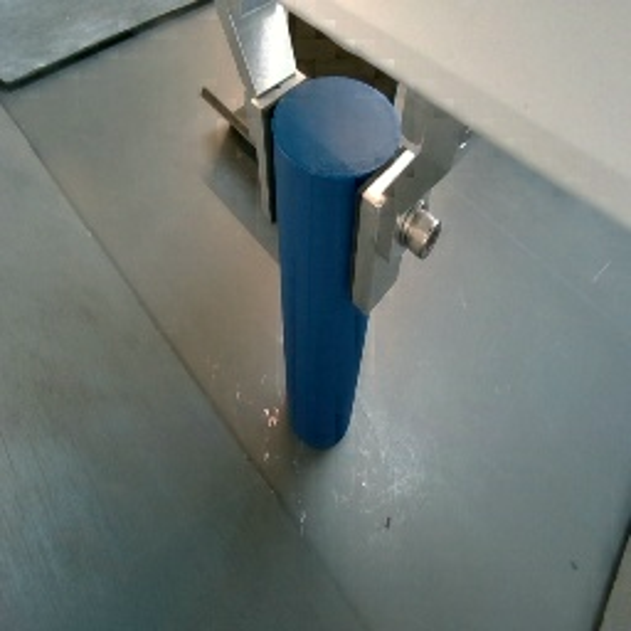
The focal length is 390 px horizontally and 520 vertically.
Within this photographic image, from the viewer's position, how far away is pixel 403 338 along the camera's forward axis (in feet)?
0.878

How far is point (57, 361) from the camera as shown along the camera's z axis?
0.788ft

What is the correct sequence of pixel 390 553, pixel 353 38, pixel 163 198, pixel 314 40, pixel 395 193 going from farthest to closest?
pixel 314 40
pixel 163 198
pixel 390 553
pixel 395 193
pixel 353 38

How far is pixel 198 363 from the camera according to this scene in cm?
25.0

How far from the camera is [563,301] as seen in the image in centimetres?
29.1

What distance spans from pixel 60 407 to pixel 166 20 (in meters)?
0.350

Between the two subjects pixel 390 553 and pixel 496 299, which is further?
pixel 496 299

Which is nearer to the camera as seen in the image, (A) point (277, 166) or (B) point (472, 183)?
(A) point (277, 166)

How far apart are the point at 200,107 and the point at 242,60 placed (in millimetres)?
270

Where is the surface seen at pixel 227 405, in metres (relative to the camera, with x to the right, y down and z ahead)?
(-0.050, 0.042, 0.239)

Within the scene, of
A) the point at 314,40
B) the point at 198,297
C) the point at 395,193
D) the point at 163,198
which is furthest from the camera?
the point at 314,40

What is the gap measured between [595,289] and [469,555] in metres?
0.198

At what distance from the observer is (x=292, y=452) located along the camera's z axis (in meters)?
0.229

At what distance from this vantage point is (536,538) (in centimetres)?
21.6

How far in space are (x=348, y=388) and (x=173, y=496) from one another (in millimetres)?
108

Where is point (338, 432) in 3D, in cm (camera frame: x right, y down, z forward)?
(1.8, 5.1, 22.3)

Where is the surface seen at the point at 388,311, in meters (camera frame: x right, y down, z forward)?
(0.057, -0.002, 0.277)

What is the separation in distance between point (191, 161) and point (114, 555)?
0.772ft

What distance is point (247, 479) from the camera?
0.219 m

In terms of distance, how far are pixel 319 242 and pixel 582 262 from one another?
286 millimetres

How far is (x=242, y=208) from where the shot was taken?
1.022 ft

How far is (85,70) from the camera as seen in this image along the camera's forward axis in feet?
1.240
